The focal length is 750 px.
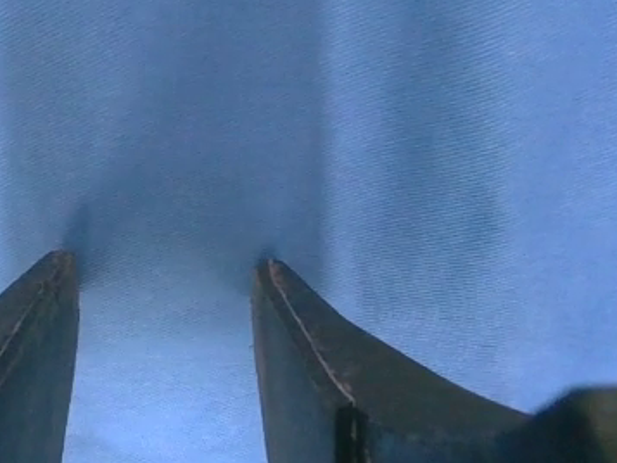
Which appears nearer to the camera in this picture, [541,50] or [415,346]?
[541,50]

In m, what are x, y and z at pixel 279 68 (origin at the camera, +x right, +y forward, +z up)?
(-0.005, 0.130, 0.028)

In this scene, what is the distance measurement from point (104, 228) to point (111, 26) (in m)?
0.040

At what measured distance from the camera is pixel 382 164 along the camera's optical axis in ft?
0.461

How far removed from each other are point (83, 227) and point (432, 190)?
0.217ft

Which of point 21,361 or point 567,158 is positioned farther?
point 567,158

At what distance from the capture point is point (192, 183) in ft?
0.454

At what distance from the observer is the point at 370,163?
14.0 cm

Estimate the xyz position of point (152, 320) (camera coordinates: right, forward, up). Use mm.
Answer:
(-32, 152, -18)

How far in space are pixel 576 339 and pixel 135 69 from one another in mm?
103

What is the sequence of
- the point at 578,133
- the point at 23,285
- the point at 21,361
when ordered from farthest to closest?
1. the point at 578,133
2. the point at 23,285
3. the point at 21,361

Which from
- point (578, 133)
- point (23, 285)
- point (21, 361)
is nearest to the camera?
point (21, 361)

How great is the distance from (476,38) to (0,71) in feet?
0.271

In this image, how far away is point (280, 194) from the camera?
141mm

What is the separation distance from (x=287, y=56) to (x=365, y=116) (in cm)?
1.8

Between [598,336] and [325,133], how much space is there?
0.236 feet

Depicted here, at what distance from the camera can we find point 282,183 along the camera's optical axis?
5.52 inches

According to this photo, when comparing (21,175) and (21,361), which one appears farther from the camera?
(21,175)

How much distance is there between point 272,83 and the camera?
5.15 inches

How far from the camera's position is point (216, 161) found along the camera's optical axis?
13.7 cm

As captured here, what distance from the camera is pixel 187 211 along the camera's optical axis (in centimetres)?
14.1

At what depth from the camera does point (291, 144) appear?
0.448 feet

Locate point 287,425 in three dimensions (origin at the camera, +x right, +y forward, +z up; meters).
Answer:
(-0.003, 0.100, -0.025)
